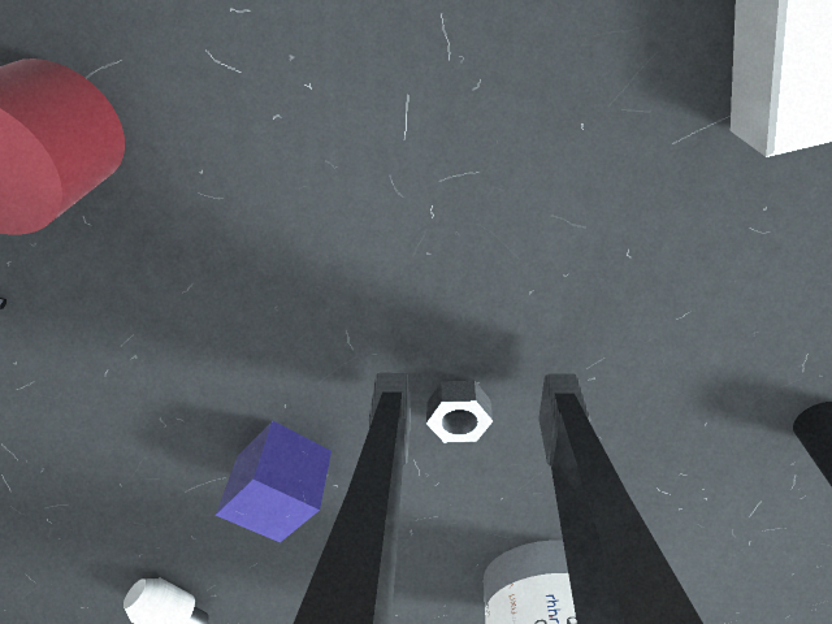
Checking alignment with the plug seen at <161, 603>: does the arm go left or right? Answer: Left.
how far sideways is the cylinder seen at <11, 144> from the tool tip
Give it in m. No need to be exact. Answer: Left: 0.10 meters.
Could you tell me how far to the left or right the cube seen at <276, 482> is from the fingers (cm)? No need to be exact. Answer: Left: 7 centimeters.
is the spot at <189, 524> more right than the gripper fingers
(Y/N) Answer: N.
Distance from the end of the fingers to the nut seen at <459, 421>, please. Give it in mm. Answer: About 22 millimeters.
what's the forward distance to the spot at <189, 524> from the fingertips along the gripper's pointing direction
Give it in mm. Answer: About 14 millimeters.
